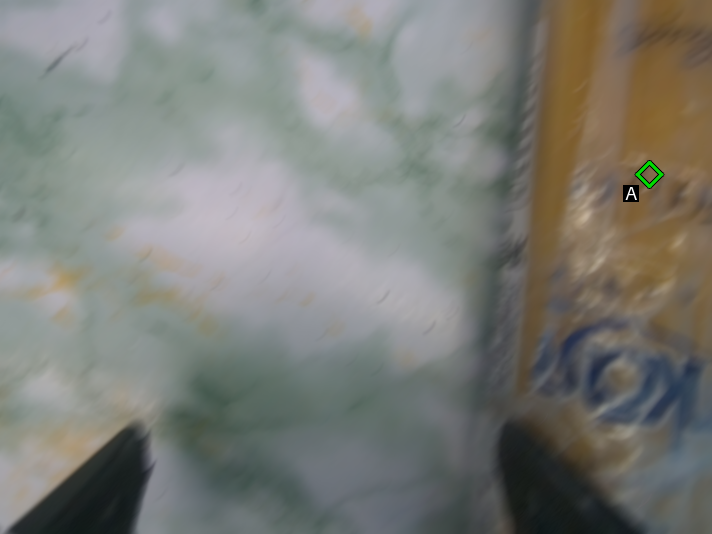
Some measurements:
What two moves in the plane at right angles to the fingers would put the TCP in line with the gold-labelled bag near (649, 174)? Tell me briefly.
Just 0.082m right and 0.060m up.
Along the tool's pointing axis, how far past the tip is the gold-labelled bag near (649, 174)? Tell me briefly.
0.023m in the pointing direction.
